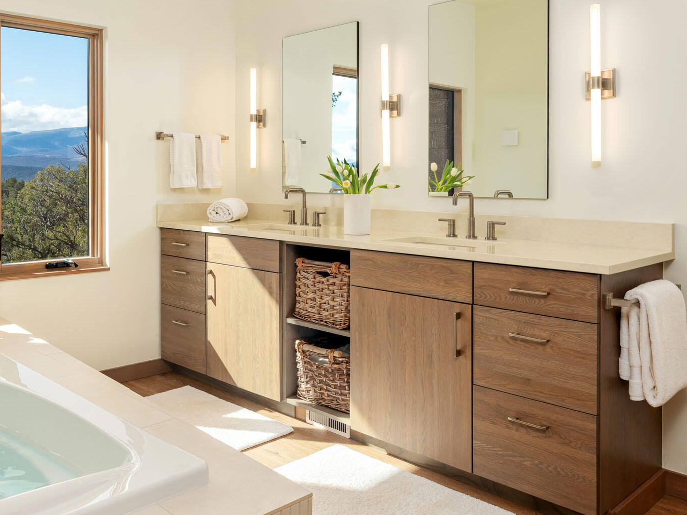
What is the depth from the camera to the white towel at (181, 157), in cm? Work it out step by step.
Edges: (183, 132), (183, 187)
Real size across the view: about 32.7 cm
Size in pixels = 187 - 132 = 55 px
Focal length: about 680 px
Depth = focal length * real size / size in pixels = 680 * 32.7 / 55 = 404.3 cm
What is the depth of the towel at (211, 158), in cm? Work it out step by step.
Edges: (208, 134), (209, 188)
Real size across the view: about 33.5 cm
Size in pixels = sqrt((209 - 208)^2 + (188 - 134)^2) = 54 px
Depth = focal length * real size / size in pixels = 680 * 33.5 / 54 = 421.9 cm
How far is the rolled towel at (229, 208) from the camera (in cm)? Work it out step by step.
Edges: (206, 212), (247, 208)
Real size across the view: about 25.2 cm
Size in pixels = sqrt((247 - 206)^2 + (212 - 208)^2) = 41 px
Depth = focal length * real size / size in pixels = 680 * 25.2 / 41 = 418.0 cm
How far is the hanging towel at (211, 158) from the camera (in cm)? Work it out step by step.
Edges: (208, 134), (210, 188)
Real size across the view: about 33.5 cm
Size in pixels = sqrt((210 - 208)^2 + (188 - 134)^2) = 54 px
Depth = focal length * real size / size in pixels = 680 * 33.5 / 54 = 421.9 cm
